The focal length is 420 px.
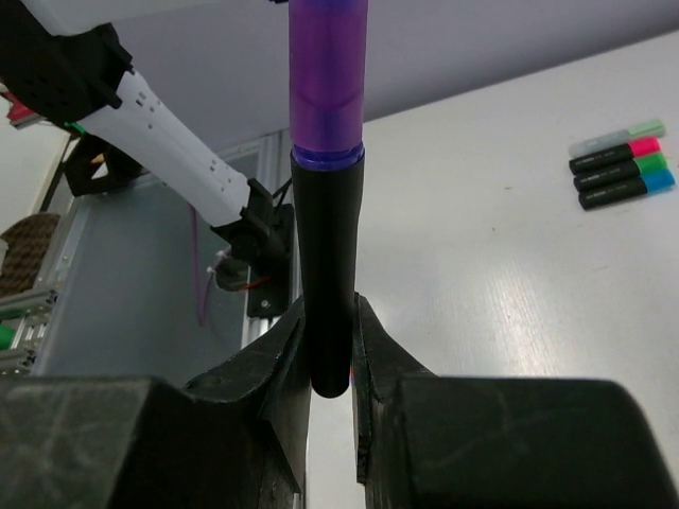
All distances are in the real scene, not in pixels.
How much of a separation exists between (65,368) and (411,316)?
1.942 ft

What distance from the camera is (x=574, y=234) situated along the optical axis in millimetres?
529

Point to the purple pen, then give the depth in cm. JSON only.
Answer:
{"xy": [327, 255], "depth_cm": 10.0}

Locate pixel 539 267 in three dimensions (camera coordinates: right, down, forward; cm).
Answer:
(24.1, 1.9, 52.2)

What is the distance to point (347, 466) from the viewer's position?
479 millimetres

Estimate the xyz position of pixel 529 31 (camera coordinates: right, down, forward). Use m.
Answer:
(0.296, -0.359, 0.670)

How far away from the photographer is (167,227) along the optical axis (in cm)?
79.1

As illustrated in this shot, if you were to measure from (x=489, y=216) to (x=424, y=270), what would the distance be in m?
0.119

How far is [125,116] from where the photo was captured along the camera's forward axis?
0.392 meters

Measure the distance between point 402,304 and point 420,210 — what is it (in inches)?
6.02

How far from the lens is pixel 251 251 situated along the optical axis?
574mm

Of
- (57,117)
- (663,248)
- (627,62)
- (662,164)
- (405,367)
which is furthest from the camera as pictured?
(627,62)

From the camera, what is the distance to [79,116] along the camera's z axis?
0.369 meters

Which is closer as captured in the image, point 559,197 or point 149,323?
point 559,197

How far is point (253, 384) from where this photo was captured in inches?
2.83

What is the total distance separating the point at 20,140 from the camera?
223.2 centimetres

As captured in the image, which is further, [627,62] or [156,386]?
[627,62]

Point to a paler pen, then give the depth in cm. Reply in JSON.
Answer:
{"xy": [615, 139], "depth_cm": 56.8}

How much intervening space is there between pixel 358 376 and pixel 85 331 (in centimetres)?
80.0
